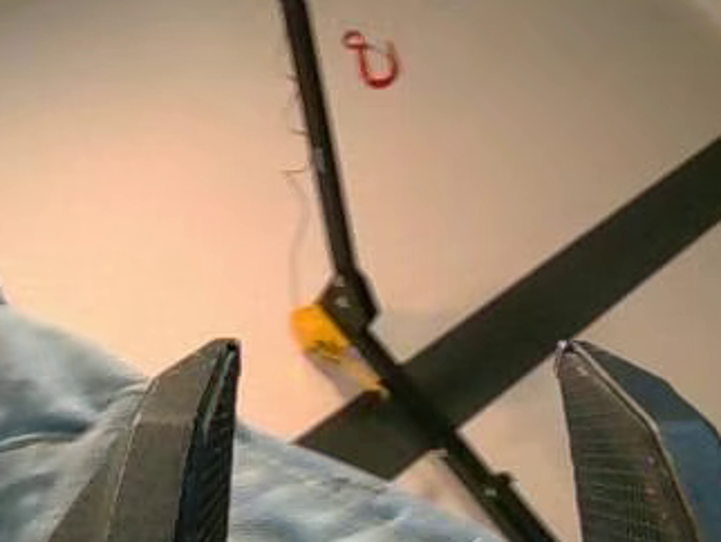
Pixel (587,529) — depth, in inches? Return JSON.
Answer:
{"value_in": 4.1}
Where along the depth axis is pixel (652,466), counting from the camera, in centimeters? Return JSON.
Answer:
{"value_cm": 8.9}
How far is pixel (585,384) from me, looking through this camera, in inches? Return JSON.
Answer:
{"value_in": 4.2}
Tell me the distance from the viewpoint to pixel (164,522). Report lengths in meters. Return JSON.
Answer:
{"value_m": 0.078}
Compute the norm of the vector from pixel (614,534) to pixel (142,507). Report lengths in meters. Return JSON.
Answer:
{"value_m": 0.048}
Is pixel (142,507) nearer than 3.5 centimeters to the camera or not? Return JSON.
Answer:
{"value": false}
